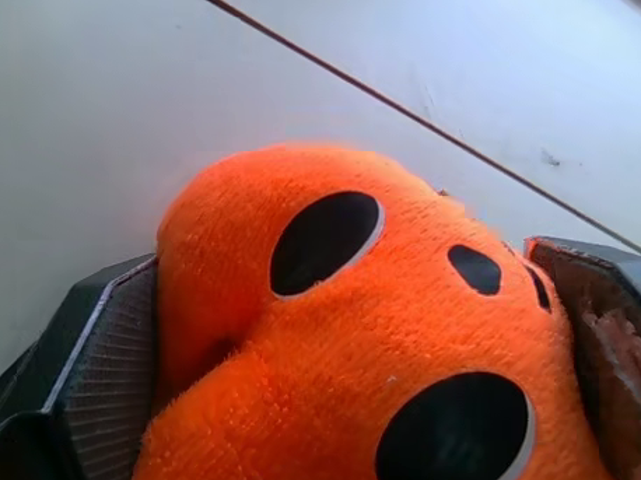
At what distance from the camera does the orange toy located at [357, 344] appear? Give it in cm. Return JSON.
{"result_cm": 7.3}
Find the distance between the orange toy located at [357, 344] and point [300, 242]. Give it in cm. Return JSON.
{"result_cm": 1.9}
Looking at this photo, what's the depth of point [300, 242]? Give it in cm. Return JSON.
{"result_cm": 8.4}
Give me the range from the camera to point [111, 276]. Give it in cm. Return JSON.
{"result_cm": 8.0}
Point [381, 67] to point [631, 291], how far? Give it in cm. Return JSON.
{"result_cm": 9.1}
